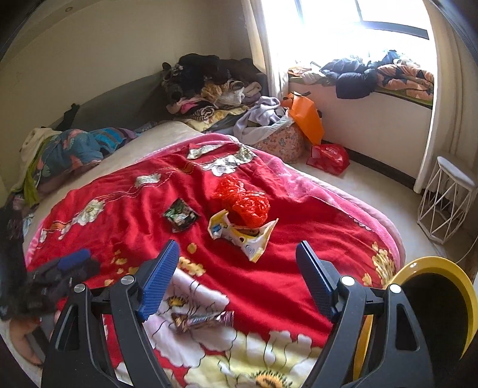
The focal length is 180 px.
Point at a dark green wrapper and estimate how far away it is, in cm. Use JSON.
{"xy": [180, 215], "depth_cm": 34.3}
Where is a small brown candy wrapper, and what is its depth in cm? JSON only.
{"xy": [200, 321], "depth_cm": 17.3}
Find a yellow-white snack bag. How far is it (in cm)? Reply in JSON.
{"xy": [242, 233], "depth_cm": 27.8}
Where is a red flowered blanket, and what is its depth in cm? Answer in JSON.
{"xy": [298, 226], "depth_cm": 29.8}
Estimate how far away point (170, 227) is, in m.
0.331
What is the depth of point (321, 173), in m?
1.330
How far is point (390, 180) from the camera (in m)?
1.086
